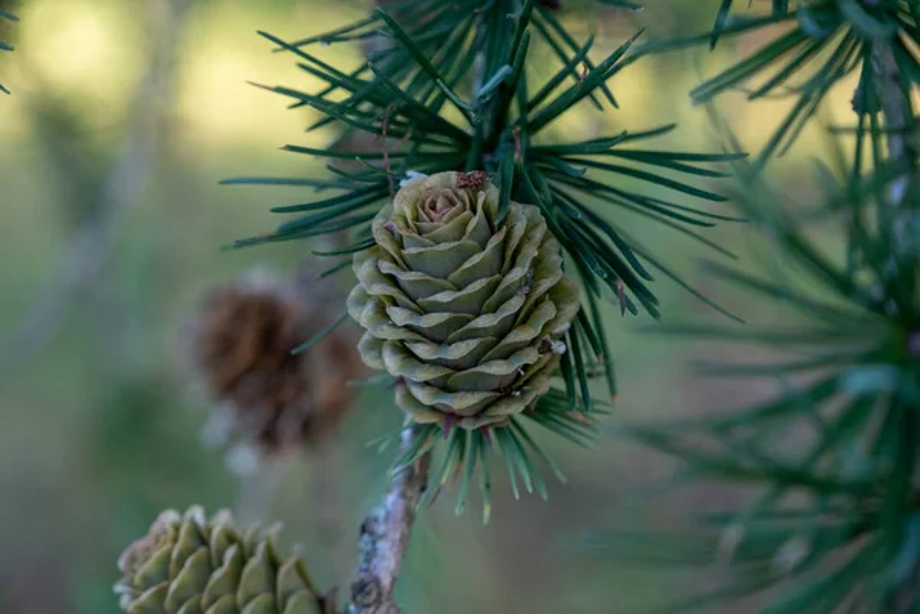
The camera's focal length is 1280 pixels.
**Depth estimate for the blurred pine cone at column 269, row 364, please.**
Depth: 19 centimetres.

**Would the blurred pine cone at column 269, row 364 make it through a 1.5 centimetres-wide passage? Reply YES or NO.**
NO.

